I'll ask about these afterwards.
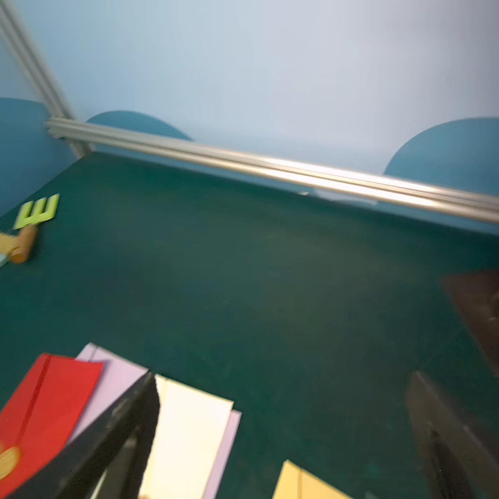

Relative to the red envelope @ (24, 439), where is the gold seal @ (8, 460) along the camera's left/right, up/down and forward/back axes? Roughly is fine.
left by 5 mm, then down by 12 mm, then back by 15 mm
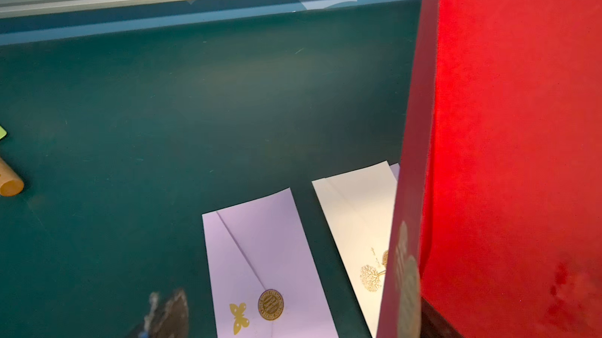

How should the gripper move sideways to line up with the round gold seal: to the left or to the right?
left
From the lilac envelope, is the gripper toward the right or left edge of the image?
right
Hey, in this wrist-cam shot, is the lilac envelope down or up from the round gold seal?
up
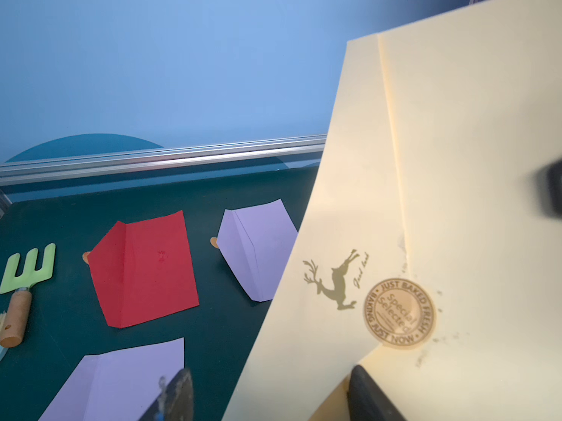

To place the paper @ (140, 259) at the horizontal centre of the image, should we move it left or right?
right
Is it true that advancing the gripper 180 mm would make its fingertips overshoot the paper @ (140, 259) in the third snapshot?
no
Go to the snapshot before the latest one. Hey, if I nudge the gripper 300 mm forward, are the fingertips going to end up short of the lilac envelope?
no
